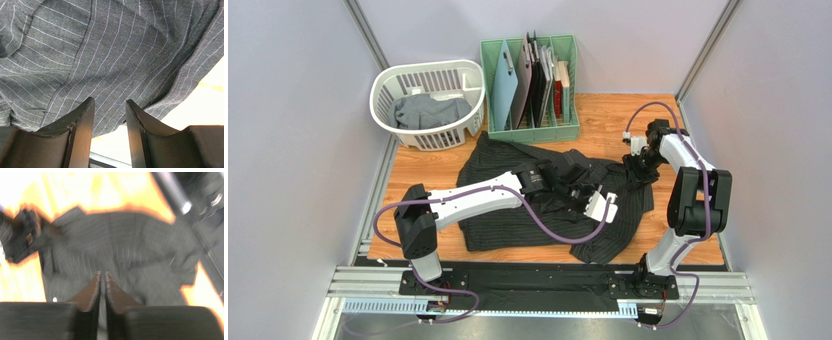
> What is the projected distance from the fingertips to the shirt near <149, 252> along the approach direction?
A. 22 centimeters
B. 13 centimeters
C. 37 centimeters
B
